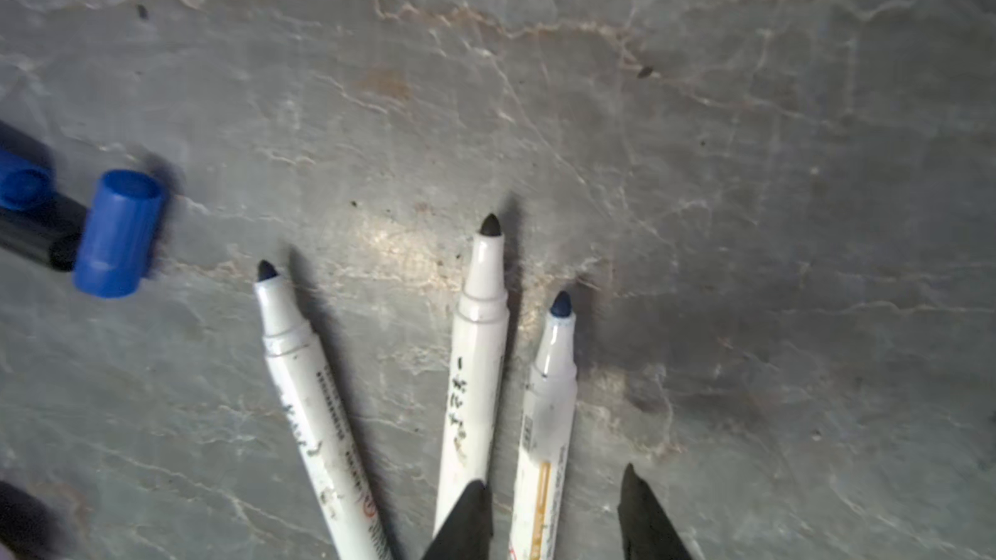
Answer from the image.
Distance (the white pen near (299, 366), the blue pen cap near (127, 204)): 5.9 centimetres
